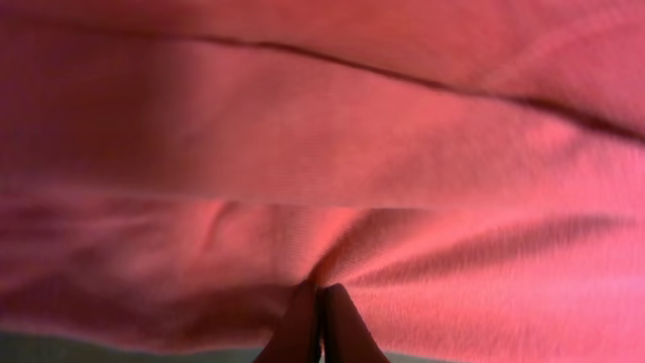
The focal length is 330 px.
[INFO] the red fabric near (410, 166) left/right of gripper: right
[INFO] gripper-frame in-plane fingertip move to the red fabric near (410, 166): right 1.0 inches; up 1.5 inches
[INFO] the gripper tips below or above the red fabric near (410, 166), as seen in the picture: below
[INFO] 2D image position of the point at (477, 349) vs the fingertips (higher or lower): lower
